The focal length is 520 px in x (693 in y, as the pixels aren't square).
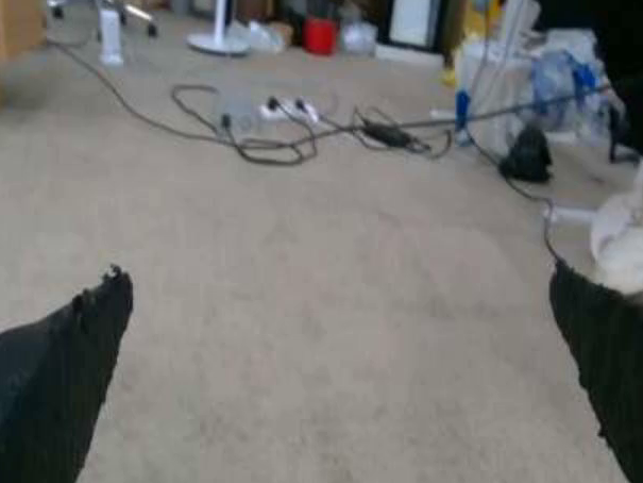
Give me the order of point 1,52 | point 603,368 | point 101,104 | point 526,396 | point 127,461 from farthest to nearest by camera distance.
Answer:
point 101,104, point 1,52, point 526,396, point 127,461, point 603,368

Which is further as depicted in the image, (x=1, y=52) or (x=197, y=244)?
(x=1, y=52)

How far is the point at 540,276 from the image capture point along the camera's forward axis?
3.961ft

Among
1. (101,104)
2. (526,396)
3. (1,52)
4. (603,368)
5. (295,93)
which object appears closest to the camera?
(603,368)

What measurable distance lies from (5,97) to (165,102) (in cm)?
50.5

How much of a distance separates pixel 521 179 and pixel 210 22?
2.570m

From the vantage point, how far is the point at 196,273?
972 millimetres

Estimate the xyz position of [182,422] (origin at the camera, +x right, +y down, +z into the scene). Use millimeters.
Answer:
(-183, 179, 665)

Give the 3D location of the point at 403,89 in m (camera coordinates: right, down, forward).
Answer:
(0.422, -0.587, 2.765)

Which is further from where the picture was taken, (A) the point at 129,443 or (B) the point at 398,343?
(B) the point at 398,343

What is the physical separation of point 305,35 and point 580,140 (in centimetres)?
164.9

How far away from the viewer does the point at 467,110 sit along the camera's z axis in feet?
6.441

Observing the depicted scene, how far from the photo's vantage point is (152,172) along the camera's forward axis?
1332 mm

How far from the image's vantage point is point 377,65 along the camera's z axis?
10.669ft

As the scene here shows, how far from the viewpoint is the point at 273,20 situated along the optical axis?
3.523 meters

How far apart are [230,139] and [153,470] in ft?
3.749

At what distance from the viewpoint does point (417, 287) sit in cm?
106.6

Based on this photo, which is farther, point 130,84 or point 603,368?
point 130,84

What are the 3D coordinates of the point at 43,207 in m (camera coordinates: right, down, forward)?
(-0.592, -0.053, 1.085)

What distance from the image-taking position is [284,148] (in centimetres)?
166.0

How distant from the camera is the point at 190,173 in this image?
1373mm

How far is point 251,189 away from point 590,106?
1.912m

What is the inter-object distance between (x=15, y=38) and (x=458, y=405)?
4.475 feet
